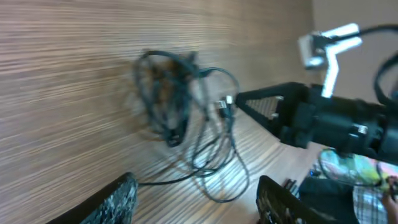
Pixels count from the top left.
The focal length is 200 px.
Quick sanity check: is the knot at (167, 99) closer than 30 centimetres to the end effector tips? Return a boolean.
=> true
